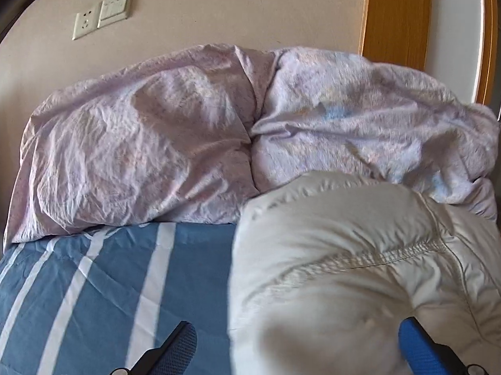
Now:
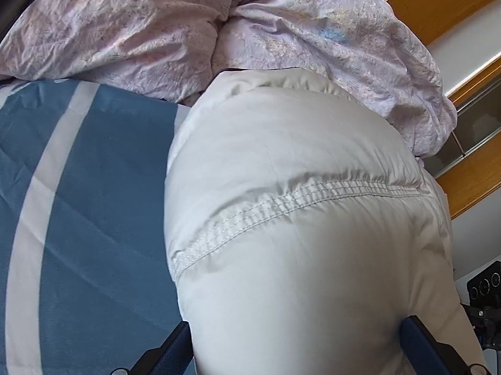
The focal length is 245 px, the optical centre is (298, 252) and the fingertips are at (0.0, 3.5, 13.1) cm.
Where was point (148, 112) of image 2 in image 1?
[220, 236]
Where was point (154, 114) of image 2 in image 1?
[224, 237]
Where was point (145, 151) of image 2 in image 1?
[223, 268]
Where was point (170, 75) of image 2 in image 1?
[225, 204]
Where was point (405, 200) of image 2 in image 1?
[399, 263]
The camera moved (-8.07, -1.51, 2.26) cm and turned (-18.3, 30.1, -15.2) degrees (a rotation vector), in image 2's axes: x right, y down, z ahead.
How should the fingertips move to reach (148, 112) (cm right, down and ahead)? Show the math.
Same point in image 1: (220, 236)
Lens distortion: too large to triangulate
Estimated depth: about 18.8 cm
Right of the camera: about -15.5 cm
Down from the camera: about -14.5 cm
From the fingertips = (right, down, depth) - fingertips = (-15.5, -14.5, 18.8) - (0.0, 3.5, 13.1) = (-15.5, -18.0, 5.7) cm
Would closing now pinch that exact spot? no
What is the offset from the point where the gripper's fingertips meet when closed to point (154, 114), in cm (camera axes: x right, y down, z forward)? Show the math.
Same point in image 1: (224, 237)
Lens distortion: too large to triangulate
Estimated depth: about 19.2 cm
Right of the camera: about -15.0 cm
Down from the camera: about -14.3 cm
From the fingertips = (right, down, depth) - fingertips = (-15.0, -14.3, 19.2) - (0.0, 3.5, 13.1) = (-15.0, -17.8, 6.1) cm
Would closing now pinch that exact spot? no
